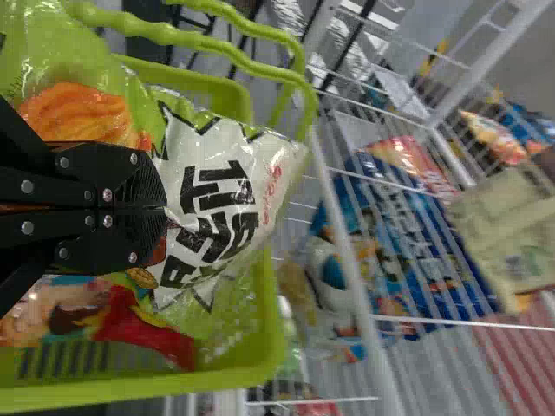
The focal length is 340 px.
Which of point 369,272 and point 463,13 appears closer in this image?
point 369,272

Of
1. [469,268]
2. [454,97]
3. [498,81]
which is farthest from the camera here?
[498,81]

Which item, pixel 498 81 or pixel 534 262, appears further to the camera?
pixel 498 81

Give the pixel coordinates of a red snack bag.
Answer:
(131, 329)

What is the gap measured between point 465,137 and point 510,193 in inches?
37.37

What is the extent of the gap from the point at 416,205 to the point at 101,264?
39.2cm

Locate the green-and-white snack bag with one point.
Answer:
(221,195)

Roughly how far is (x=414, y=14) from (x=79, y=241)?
9.004ft

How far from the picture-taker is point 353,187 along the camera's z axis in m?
0.481

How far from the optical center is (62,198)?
10.3 cm

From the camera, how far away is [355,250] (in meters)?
0.464

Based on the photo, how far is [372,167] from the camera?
474 mm

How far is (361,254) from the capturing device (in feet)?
1.496

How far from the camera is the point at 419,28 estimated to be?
2293 millimetres

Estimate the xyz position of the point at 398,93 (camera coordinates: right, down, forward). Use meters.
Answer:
(0.700, -0.677, 2.035)

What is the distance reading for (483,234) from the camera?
0.342 metres

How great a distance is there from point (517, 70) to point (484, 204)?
6.048 feet

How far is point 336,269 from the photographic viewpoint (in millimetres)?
472

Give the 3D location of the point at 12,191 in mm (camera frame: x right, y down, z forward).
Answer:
(-69, -4, 87)
